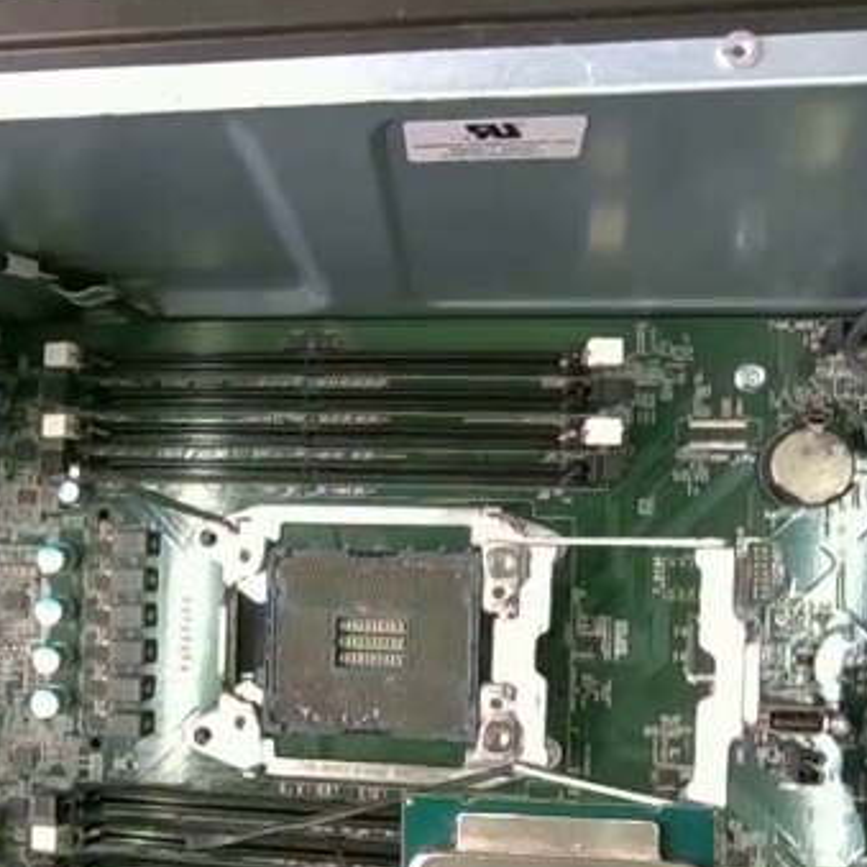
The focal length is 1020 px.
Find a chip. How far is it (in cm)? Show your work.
Position in the image: (374, 632)
Edge pixels: (269, 641), (476, 645)
Size in the image = sqrt((476 - 269)**2 + (645 - 641)**2) = 207 px
True size ~ 4.7 cm
Depth = focal length * true size / size in the image = 1020 * 4.7 / 207 = 23.2 cm
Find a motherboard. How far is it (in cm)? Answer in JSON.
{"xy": [249, 579], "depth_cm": 23.8}
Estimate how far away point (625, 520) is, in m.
0.22
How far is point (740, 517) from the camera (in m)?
0.22
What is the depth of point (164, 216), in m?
0.18
